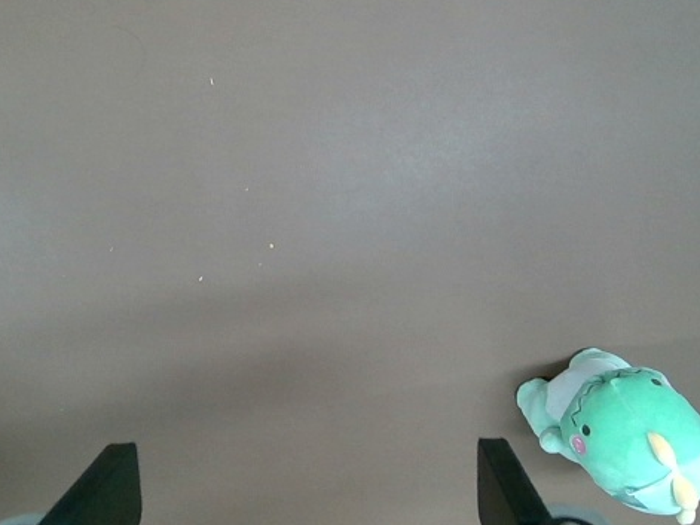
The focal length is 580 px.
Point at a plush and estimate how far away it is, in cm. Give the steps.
Location: (608, 414)
Opposite edges: (592, 475), (661, 373)
Size in pixels = √((661 - 592)² + (475 - 373)²) = 123 px
Real size ≈ 9.8 cm
Depth = focal length × real size / size in pixels = 580 × 9.8 / 123 = 46.2 cm
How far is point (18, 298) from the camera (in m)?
0.600
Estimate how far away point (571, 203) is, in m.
0.593
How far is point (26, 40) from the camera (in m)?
0.582
